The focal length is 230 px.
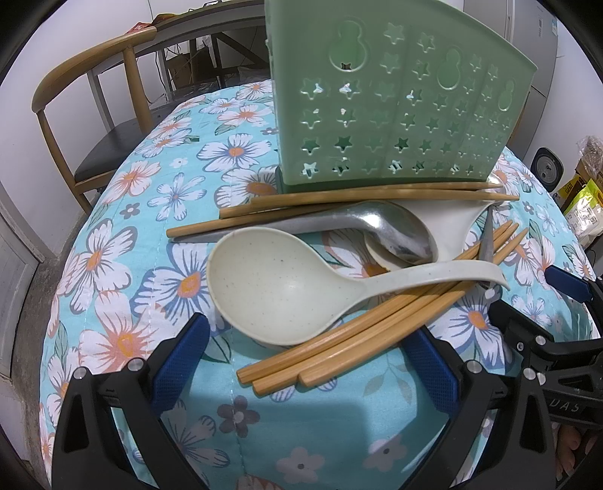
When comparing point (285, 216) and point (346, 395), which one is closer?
point (346, 395)

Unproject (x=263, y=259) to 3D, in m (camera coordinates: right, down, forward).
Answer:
(-0.019, 0.003, 0.116)

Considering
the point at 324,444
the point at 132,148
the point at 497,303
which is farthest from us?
the point at 132,148

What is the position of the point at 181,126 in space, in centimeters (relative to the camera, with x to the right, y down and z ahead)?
(-15.5, -16.4, 23.8)

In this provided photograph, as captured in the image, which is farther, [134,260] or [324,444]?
[134,260]

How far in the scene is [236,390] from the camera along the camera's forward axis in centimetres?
8.4

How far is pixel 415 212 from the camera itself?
0.14 metres

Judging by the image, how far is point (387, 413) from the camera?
0.251 feet

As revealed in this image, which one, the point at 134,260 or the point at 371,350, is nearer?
the point at 371,350

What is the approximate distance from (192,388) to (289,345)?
50 millimetres

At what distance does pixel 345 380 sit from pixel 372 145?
12.1cm

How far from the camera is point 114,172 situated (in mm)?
412

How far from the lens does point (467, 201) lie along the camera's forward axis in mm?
144

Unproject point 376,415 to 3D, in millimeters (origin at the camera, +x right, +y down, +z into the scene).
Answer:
(31, 68, 77)

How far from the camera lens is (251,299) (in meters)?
0.10

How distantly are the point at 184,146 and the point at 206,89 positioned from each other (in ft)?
2.75

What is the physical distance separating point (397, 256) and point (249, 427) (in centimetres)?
10.7

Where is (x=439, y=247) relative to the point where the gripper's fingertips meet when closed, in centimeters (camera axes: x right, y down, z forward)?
(9.1, -3.9, 0.4)

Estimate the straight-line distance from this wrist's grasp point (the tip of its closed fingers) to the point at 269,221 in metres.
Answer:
0.06

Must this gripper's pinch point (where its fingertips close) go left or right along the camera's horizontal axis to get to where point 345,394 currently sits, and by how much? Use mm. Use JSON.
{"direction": "right", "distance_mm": 19}

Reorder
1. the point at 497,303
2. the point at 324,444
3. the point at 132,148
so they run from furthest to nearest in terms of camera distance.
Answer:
1. the point at 132,148
2. the point at 497,303
3. the point at 324,444

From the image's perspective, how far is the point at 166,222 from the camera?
0.460ft

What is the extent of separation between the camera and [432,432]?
67 mm

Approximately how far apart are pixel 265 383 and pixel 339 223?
83 mm

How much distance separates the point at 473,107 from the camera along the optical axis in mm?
94

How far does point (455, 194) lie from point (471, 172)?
0.04m

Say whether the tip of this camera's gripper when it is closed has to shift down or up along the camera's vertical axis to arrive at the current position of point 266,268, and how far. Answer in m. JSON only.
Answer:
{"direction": "up", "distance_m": 0.027}
